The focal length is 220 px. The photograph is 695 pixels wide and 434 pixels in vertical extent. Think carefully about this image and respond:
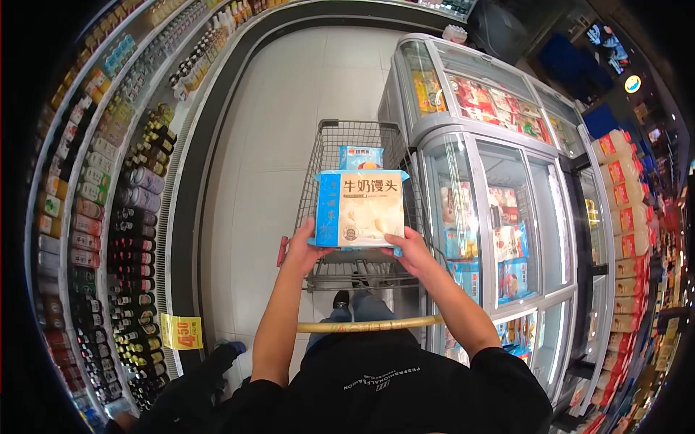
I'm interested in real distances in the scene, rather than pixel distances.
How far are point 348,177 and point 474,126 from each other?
65.1 cm

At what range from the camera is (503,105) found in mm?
1149

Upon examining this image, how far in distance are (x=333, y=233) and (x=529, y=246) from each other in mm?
1195

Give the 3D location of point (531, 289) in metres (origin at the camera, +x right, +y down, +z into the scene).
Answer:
(0.983, 0.382, 0.991)

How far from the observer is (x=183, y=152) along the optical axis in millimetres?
1038

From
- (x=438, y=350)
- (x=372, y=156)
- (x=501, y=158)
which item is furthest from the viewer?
(x=372, y=156)

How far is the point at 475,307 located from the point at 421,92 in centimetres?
125.6

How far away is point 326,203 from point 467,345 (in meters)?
0.480

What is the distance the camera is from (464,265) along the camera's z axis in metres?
0.935

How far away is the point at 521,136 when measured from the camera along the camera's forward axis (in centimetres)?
80.6

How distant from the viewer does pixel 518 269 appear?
104.1cm

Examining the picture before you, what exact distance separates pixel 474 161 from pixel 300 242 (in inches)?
26.74

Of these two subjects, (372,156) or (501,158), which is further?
(372,156)

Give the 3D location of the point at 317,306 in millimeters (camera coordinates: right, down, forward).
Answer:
(-311, 545, 1395)

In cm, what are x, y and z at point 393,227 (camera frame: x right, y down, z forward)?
(7.1, 0.6, 54.0)

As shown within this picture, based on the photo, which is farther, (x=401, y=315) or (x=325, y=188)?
(x=401, y=315)

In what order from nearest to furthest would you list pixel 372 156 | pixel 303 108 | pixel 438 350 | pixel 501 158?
pixel 438 350, pixel 501 158, pixel 372 156, pixel 303 108

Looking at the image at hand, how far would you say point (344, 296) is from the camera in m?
1.442

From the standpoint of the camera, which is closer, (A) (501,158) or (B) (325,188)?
(B) (325,188)

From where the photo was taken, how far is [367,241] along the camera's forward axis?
52.9 centimetres

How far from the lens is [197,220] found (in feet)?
3.986

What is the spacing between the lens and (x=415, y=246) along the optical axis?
0.484 m

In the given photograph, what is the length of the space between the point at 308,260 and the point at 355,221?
149 millimetres
